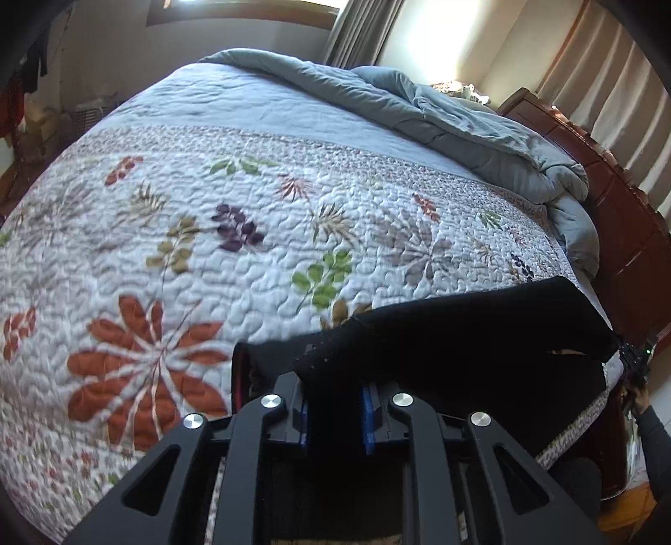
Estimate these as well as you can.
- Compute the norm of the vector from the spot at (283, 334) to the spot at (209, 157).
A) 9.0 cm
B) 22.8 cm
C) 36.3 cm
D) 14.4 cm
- C)
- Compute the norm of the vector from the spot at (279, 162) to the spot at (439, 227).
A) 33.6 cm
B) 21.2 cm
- A)
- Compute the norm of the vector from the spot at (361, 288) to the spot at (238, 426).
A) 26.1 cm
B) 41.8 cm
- A)
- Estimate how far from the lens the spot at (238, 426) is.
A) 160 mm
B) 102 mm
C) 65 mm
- C)
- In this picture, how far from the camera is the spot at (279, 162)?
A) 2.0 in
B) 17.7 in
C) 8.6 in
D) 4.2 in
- B)
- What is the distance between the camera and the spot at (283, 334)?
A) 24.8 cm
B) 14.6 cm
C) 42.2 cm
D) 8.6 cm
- A)
